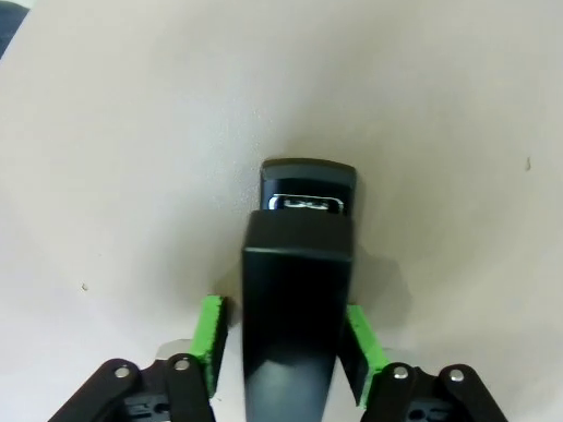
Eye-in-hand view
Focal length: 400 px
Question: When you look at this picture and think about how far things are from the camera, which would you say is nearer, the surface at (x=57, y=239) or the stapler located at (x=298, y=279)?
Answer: The stapler located at (x=298, y=279)

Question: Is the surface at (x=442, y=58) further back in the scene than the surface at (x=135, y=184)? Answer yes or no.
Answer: No

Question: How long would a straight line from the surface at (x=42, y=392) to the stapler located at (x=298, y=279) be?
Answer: ~21.5 cm

